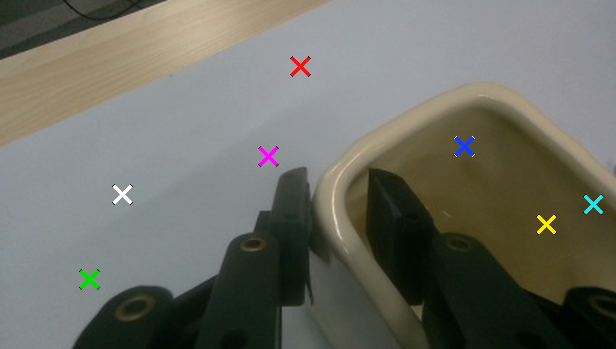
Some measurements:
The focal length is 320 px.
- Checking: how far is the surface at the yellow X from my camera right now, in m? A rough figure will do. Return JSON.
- {"value_m": 0.09}
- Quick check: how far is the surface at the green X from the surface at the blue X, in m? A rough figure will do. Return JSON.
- {"value_m": 0.18}
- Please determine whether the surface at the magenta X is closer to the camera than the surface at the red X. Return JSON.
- {"value": true}
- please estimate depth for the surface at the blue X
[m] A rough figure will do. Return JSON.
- {"value_m": 0.10}
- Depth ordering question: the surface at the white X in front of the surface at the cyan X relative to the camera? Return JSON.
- {"value": false}
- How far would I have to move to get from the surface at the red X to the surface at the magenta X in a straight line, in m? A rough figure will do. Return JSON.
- {"value_m": 0.08}
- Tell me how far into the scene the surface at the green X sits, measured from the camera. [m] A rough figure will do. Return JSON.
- {"value_m": 0.16}
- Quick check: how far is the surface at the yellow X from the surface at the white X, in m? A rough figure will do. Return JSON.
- {"value_m": 0.20}
